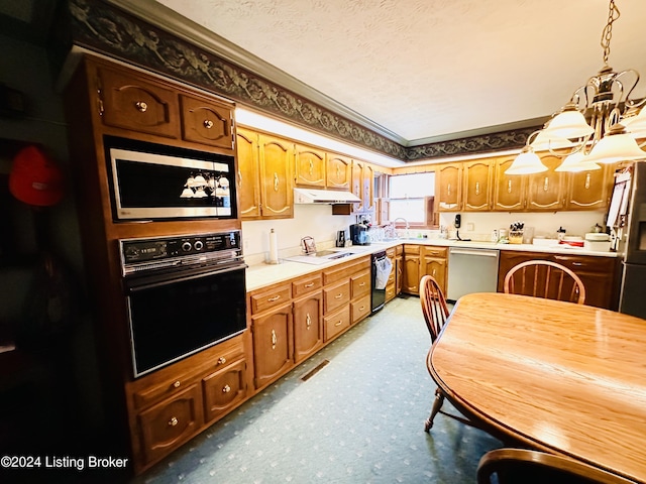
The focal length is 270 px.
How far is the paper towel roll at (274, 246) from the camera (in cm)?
280.5
